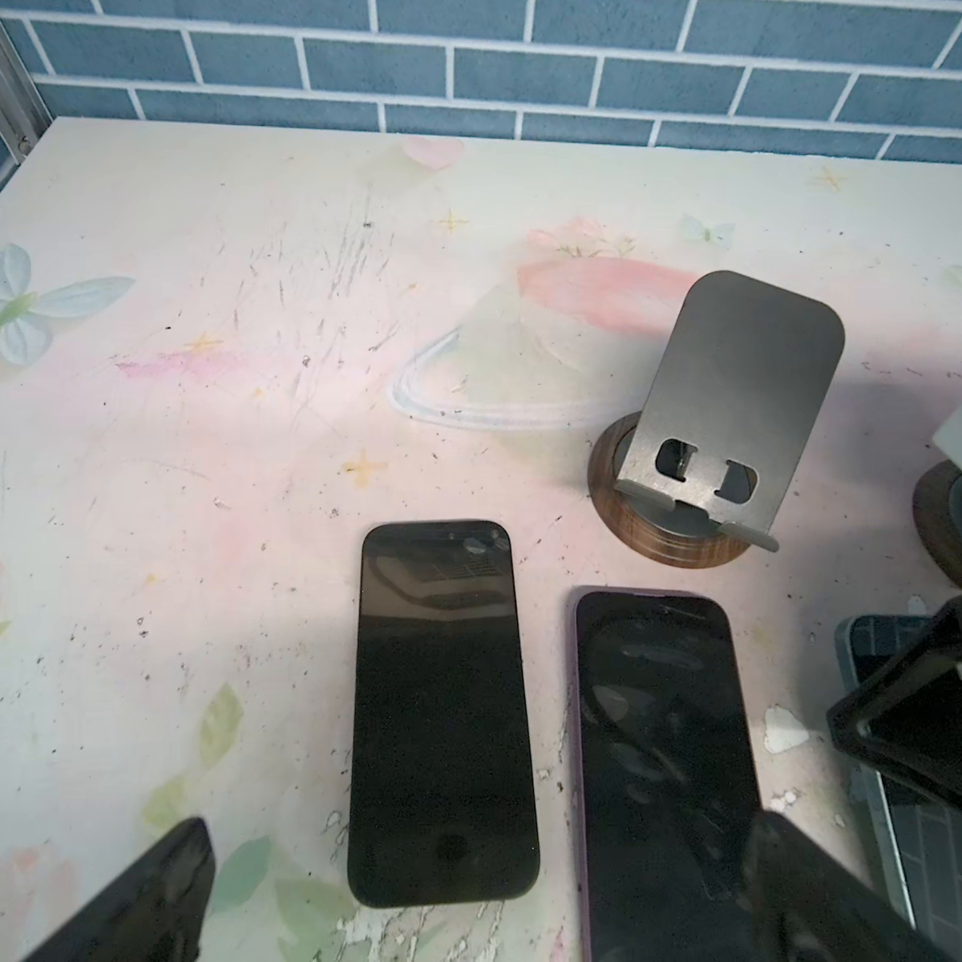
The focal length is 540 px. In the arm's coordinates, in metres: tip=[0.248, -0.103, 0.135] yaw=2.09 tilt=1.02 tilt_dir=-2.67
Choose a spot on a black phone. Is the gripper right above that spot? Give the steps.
Black phone: pixel (444, 813)
Spot straight below the gripper: (445, 862)
Error right in the picture ≈ 0.000 m
Error up in the picture ≈ 0.015 m
Picture right, in the arm's axes = (cos(yaw), sin(yaw)) = (cos(2.09), sin(2.09)) = (-0.496, 0.868)
Picture up, in the arm's axes = (-sin(yaw), cos(yaw)) = (-0.868, -0.496)
Move = error right × picture right + error up × picture up = 0.000 × (-0.496, 0.868) + 0.015 × (-0.868, -0.496) = (-0.013, -0.007) m
New position = tip + move = (0.248, -0.103) + (-0.013, -0.007) = (0.235, -0.110) m
Length of the move = √((-0.013)² + (-0.007)²) = 0.015 m
Lined up (within 0.02 m)? 0.015 < 0.02, so yes
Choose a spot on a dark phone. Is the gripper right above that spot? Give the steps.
Dark phone: pixel (668, 776)
Spot straight below the gripper: (445, 862)
Error right in the picture ≈ 0.091 m
Error up in the picture ≈ 0.026 m
Picture right, in the arm's axes = (cos(yaw), sin(yaw)) = (cos(2.09), sin(2.09)) = (-0.496, 0.868)
Picture up, in the arm's axes = (-sin(yaw), cos(yaw)) = (-0.868, -0.496)
Move = error right × picture right + error up × picture up = 0.091 × (-0.496, 0.868) + 0.026 × (-0.868, -0.496) = (-0.068, 0.066) m
New position = tip + move = (0.248, -0.103) + (-0.068, 0.066) = (0.180, -0.037) m
Length of the move = √((-0.068)² + 0.066²) = 0.095 m
Lined up (within 0.02 m)? 0.095 ≥ 0.02, so no
